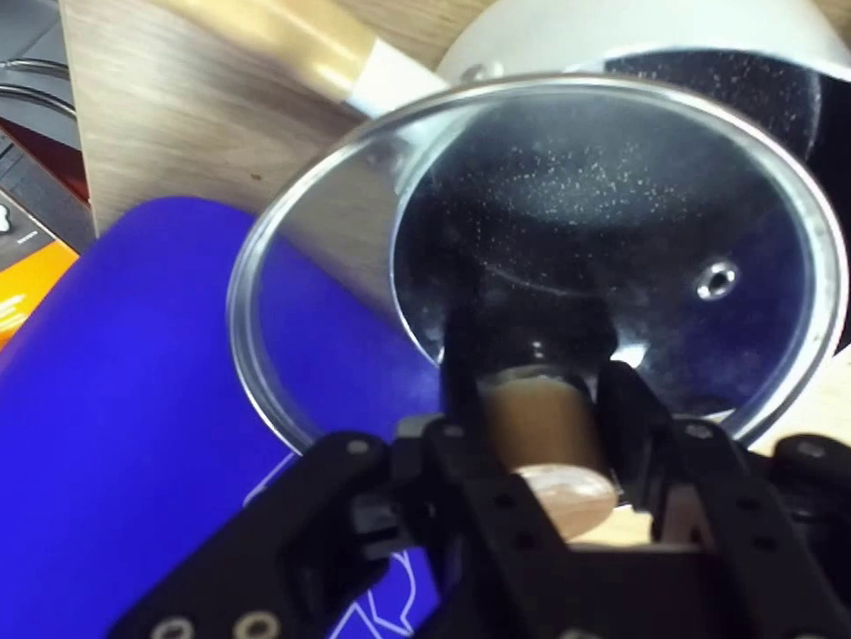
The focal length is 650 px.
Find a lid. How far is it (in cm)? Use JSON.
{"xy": [571, 211], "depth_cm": 15.5}
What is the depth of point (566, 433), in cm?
14.6
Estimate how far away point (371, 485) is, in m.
0.112
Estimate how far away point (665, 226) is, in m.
0.155
